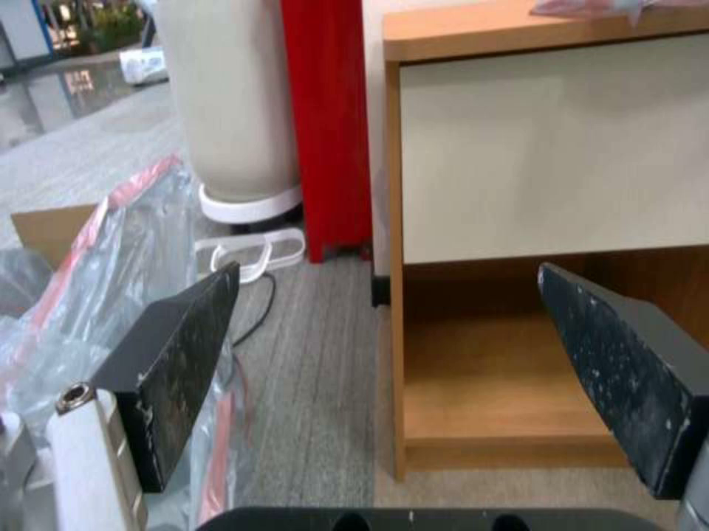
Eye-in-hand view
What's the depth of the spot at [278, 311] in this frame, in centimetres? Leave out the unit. 82.6
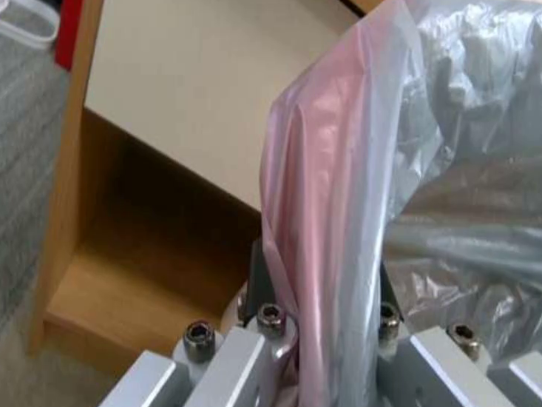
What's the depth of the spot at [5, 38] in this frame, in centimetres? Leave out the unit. 73.6
